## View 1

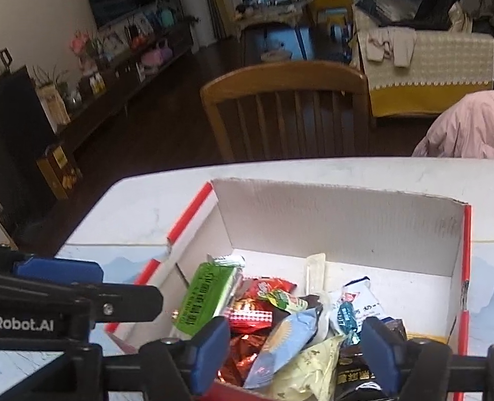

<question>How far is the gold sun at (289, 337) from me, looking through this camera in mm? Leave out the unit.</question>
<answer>295</answer>
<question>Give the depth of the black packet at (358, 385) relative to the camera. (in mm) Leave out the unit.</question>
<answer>274</answer>
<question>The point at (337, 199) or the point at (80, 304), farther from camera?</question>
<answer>point at (337, 199)</answer>
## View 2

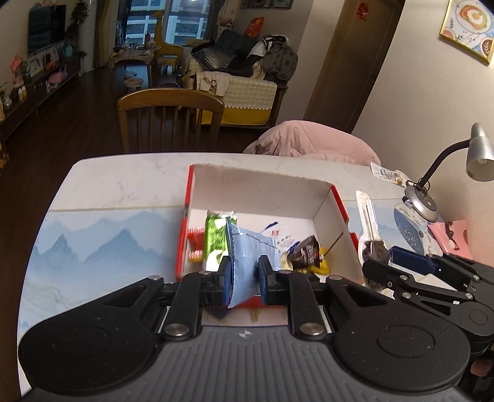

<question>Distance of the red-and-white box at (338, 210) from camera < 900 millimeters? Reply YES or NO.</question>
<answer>YES</answer>
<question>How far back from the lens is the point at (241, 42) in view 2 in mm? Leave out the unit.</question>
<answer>2439</answer>
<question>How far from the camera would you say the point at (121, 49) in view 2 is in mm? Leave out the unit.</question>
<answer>2455</answer>
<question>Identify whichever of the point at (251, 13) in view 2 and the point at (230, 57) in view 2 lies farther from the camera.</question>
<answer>point at (251, 13) in view 2</answer>
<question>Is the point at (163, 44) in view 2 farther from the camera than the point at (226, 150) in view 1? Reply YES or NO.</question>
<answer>YES</answer>
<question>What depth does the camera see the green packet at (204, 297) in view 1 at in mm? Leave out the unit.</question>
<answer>332</answer>
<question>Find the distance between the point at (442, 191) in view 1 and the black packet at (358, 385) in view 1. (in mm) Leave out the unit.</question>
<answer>321</answer>
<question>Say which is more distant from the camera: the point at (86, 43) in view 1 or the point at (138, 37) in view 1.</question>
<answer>point at (138, 37) in view 1</answer>
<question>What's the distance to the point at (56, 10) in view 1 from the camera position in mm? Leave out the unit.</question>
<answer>2583</answer>
